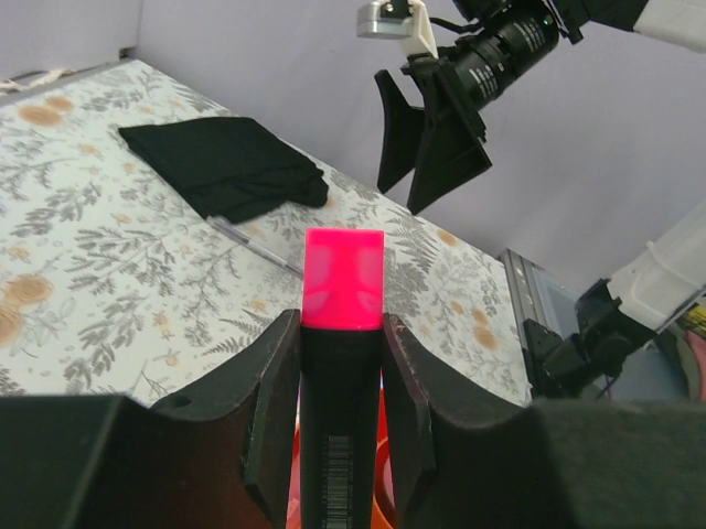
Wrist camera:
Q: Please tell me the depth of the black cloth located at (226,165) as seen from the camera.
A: 549 mm
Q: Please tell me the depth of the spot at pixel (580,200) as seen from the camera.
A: 744 mm
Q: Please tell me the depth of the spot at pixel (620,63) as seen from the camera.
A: 618 mm
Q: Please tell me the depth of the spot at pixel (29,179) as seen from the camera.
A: 414 mm
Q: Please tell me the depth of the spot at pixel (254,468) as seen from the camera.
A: 64 mm
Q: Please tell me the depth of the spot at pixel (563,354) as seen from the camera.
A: 563 mm
